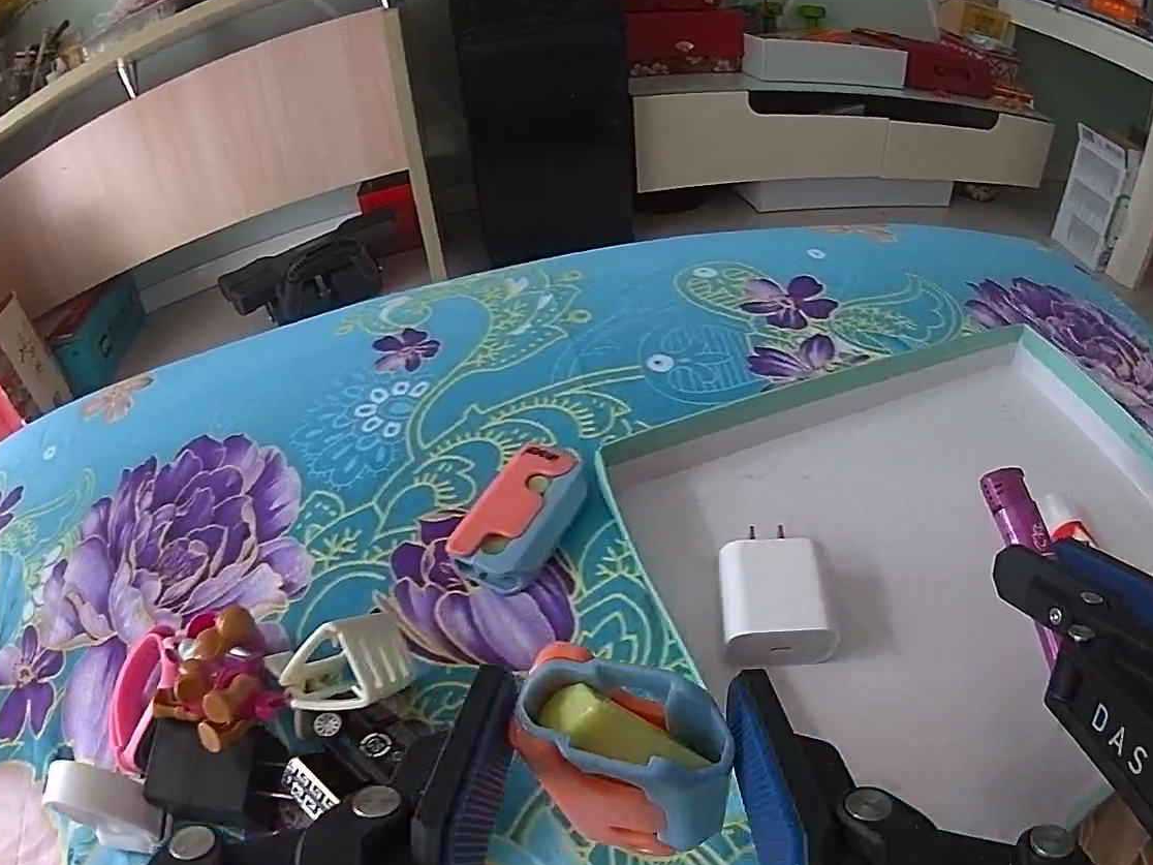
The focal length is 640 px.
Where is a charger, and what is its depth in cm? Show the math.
Location: (777, 599)
Endpoints: (772, 537), (782, 665)
Size in pixels = √((782 − 772)² + (665 − 537)²) = 128 px
Real size ≈ 4.9 cm
Depth = focal length × real size / size in pixels = 640 × 4.9 / 128 = 24.5 cm
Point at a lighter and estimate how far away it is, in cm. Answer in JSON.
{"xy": [1011, 511], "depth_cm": 18.4}
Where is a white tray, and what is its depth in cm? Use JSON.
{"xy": [904, 408], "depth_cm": 32.4}
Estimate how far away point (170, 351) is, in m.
1.208
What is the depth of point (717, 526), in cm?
28.2
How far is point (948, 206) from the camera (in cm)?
150.9
